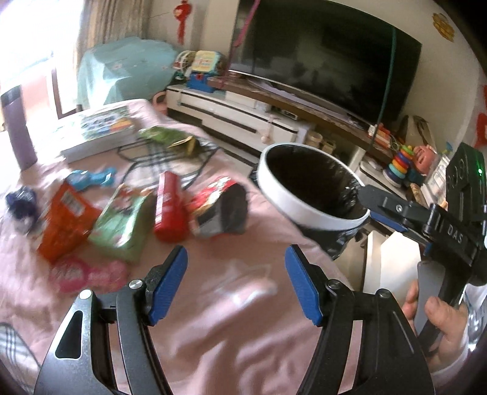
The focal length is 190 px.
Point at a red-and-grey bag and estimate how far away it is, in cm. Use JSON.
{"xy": [219, 210], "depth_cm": 16.2}
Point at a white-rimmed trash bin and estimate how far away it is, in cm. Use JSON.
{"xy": [307, 210], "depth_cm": 20.9}
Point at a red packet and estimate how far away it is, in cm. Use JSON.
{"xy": [167, 210], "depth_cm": 18.6}
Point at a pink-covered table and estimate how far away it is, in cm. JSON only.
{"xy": [231, 304], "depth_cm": 15.1}
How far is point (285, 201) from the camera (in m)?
0.227
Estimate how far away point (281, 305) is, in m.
0.156
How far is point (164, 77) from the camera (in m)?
1.251
